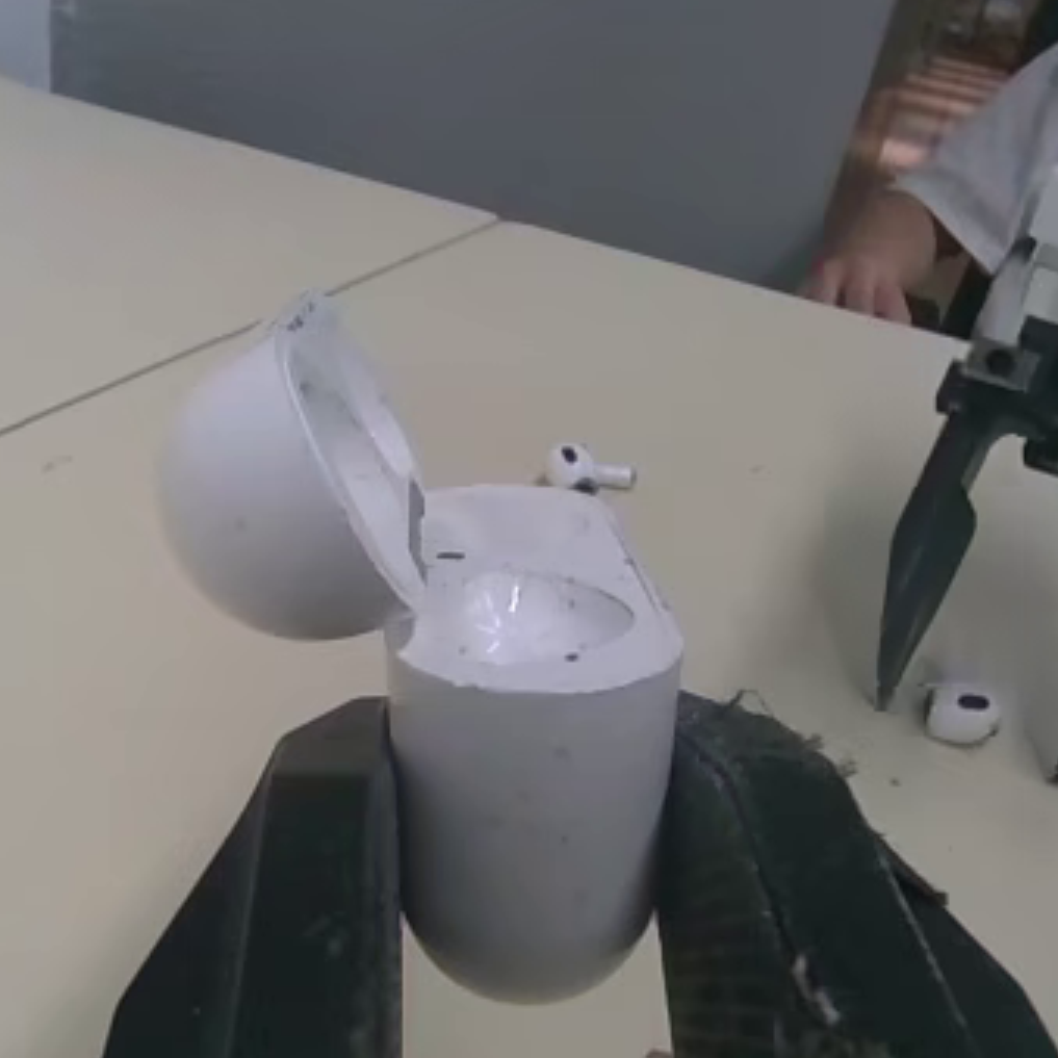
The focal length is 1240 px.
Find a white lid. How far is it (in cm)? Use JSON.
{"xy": [288, 472], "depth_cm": 7.6}
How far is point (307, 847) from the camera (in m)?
0.072
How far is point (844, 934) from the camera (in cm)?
6.5
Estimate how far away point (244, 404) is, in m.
0.078
